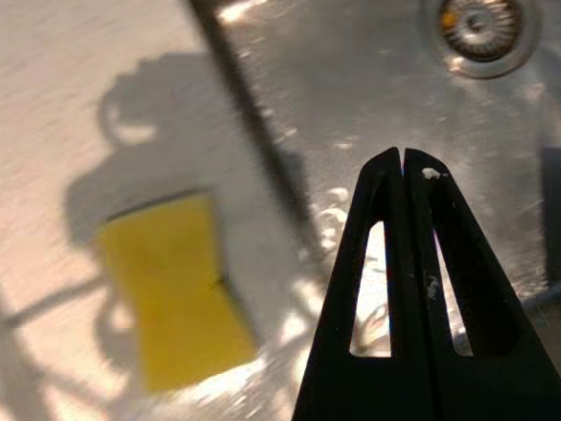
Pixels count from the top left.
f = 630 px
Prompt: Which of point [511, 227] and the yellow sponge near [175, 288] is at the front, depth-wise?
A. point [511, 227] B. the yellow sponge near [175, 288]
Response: B

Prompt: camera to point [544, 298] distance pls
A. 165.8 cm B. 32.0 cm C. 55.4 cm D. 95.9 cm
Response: C

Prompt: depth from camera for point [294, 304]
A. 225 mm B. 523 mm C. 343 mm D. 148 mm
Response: C

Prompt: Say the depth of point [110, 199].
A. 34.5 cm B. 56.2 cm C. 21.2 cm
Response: A

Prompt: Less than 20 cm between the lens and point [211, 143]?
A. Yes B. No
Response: B

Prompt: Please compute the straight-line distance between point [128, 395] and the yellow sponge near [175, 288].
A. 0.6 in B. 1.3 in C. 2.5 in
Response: C

